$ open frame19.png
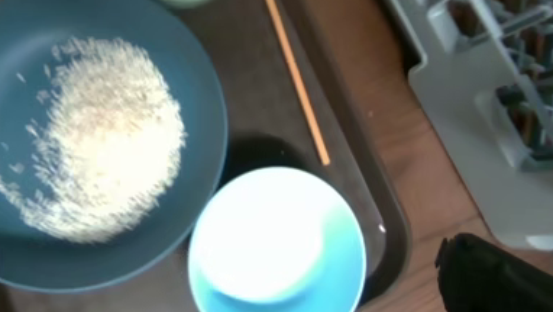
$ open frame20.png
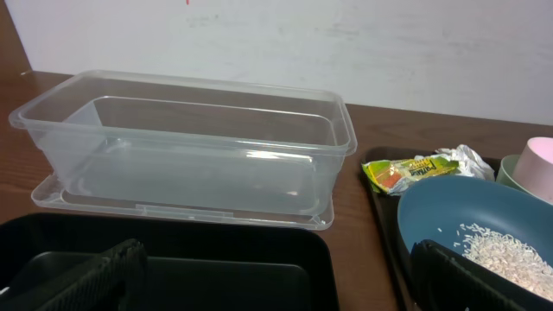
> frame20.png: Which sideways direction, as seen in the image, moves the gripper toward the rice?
right
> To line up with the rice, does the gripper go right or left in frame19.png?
left
